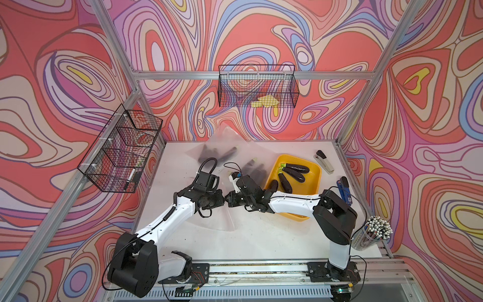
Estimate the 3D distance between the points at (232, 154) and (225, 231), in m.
0.460
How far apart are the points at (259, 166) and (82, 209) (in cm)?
79.7
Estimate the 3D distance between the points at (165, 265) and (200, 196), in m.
0.213
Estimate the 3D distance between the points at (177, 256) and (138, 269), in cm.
25.2
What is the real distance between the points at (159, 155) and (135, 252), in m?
0.848
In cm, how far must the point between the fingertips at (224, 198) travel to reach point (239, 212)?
12.1
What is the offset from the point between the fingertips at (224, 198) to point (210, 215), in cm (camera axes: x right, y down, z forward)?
-4.0, 3.4, -14.2
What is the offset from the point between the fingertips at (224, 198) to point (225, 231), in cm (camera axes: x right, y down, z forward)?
0.5, 15.3, -0.5
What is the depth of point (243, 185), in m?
0.685
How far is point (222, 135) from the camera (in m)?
1.196
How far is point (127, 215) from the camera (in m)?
0.883
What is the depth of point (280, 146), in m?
1.209
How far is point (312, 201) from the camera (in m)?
0.525
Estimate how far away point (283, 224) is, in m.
0.881
